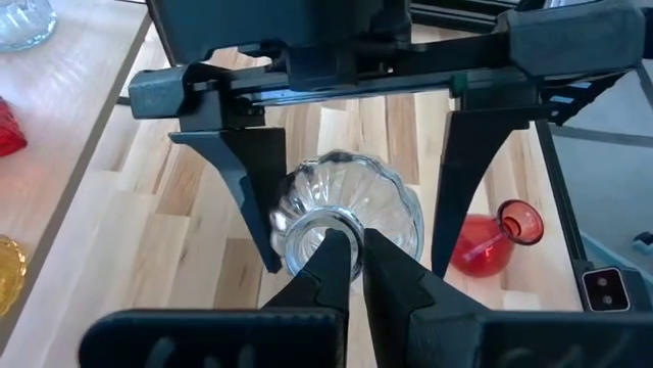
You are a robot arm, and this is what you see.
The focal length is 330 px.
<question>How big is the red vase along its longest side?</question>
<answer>approximately 9.9 cm</answer>
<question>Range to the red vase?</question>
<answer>approximately 32.3 cm</answer>
